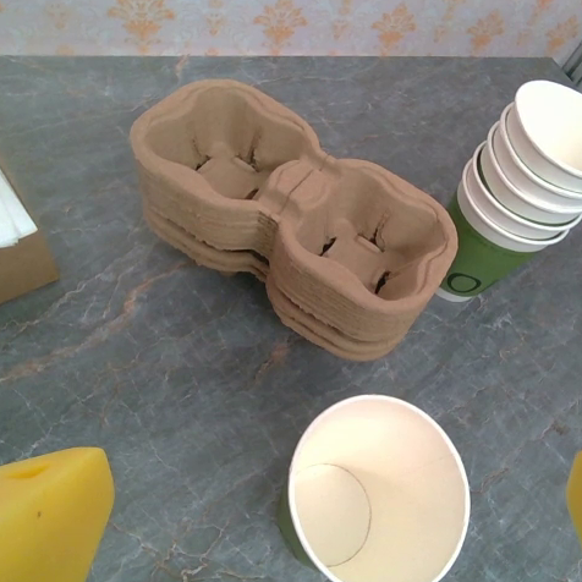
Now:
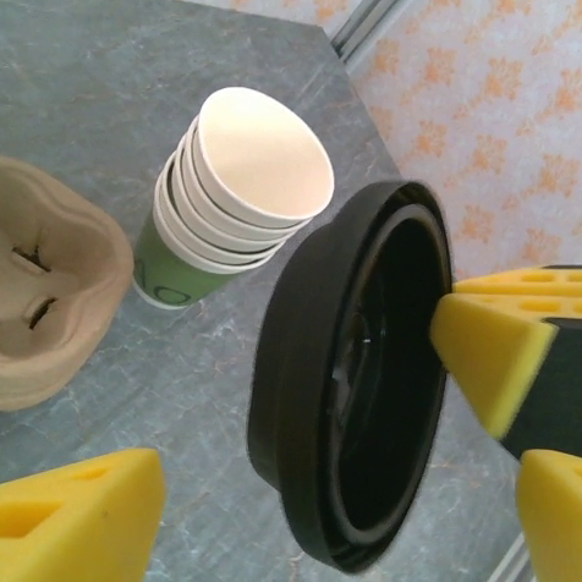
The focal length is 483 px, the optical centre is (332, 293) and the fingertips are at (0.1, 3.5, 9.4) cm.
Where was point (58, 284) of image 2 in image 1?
[390, 260]
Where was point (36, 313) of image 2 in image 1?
[379, 281]
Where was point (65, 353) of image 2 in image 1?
[421, 298]
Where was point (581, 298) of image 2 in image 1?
out of view
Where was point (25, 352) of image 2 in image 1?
[390, 298]
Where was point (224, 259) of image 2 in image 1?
[530, 234]
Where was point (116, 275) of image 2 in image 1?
[447, 244]
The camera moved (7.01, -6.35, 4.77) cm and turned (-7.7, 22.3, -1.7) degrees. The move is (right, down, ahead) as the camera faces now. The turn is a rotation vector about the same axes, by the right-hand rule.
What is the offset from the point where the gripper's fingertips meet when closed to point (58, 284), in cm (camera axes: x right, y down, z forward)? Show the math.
Same point in image 1: (390, 260)
Lens distortion: small
With the camera's turn undone = (390, 260) rotated by (7.7, -22.3, 1.7) degrees = (200, 190)
Disparity in x = 200 - 58 = 142 px
Pixels from centre = 200 - 332 = -132 px
Depth = (focal length * move right - pixels from centre * move ahead) / disparity = (483 * 7.01 - (-132) * 4.77) / 142 = (3385.83 - (-629.64)) / 142 = 4015.47 / 142 = 28.3 cm
Right of the camera ~ -16.3 cm
Down from the camera ~ -0.5 cm
Offset = (right, down, depth) - fingertips = (-16.3, -0.5, 28.3) - (0.1, 3.5, 9.4) = (-16.4, -4.0, 18.9) cm
Is that point where the fingertips would close? no
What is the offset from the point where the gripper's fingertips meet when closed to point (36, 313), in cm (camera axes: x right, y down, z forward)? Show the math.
Same point in image 1: (379, 281)
Lens distortion: small
With the camera's turn undone = (379, 281) rotated by (7.7, -22.3, 1.7) degrees = (187, 211)
Disparity in x = 187 - 36 = 151 px
Pixels from centre = 187 - 332 = -145 px
Depth = (focal length * move right - pixels from centre * move ahead) / disparity = (483 * 7.01 - (-145) * 4.77) / 151 = (3385.83 - (-691.65)) / 151 = 4077.48 / 151 = 27.0 cm
Right of the camera ~ -16.8 cm
Down from the camera ~ 1.1 cm
Offset = (right, down, depth) - fingertips = (-16.8, 1.1, 27.0) - (0.1, 3.5, 9.4) = (-16.9, -2.4, 17.6) cm
Is that point where the fingertips would close? no
